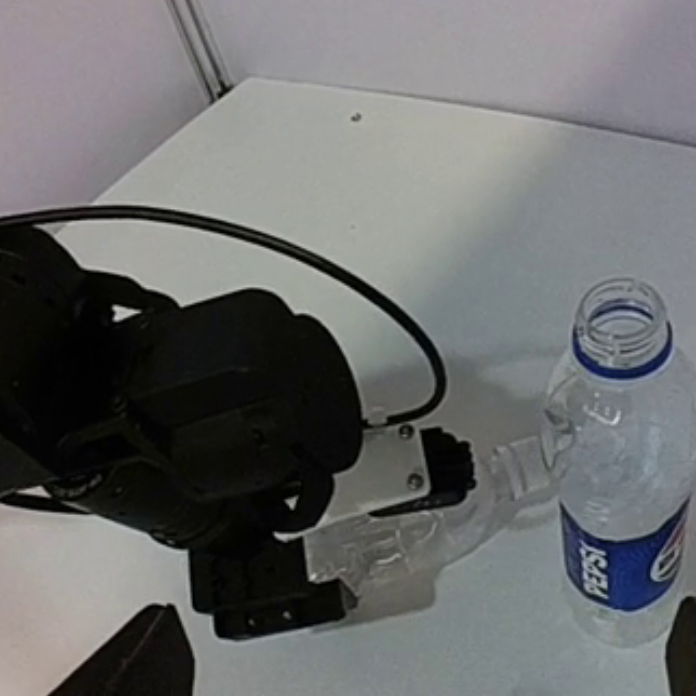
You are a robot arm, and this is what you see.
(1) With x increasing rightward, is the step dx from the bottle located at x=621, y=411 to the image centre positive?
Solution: No
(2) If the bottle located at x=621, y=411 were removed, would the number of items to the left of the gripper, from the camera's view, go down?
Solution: No
